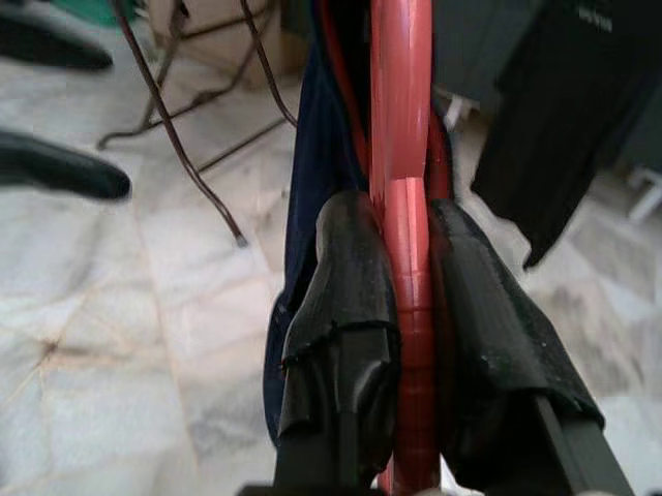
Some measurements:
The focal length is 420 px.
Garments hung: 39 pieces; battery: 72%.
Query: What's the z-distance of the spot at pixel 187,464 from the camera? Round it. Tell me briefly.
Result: The depth of the spot at pixel 187,464 is 29 inches.
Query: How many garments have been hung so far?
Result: 39 pieces
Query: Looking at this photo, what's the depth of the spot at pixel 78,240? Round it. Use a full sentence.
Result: Seen from the camera, the spot at pixel 78,240 lies at a depth of 41 inches.
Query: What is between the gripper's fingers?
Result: The gripper is holding a red, glossy plastic object that looks like a clothes hanger.
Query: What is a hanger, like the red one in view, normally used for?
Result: It is normally used for hanging up clothes.
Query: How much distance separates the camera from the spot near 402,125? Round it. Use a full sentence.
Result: Seen from the camera, the spot near 402,125 lies at a depth of 3 inches.
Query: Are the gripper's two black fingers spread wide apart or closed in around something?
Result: They are closed in around something.
